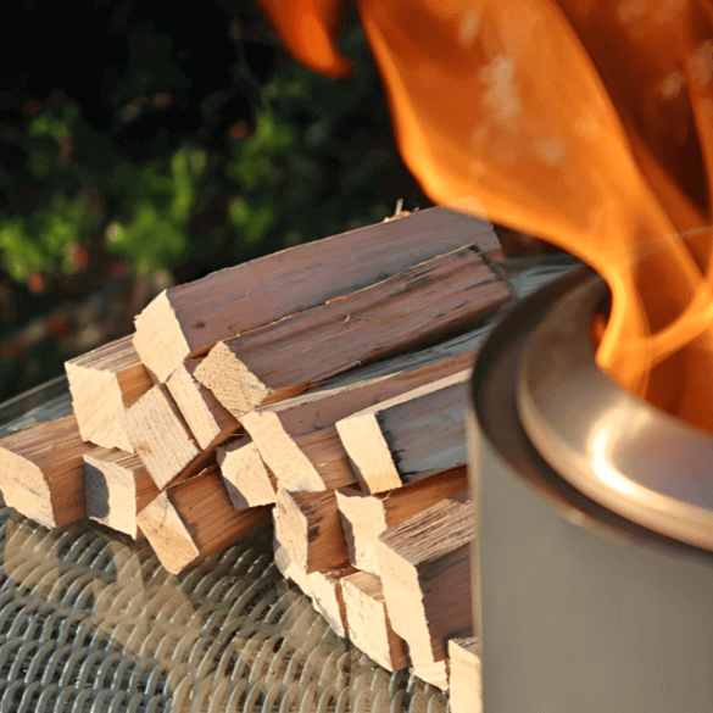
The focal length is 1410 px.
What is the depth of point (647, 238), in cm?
30.5
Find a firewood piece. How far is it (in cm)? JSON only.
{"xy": [293, 283], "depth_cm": 42.1}
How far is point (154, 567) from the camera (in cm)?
42.6
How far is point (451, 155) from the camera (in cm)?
31.9
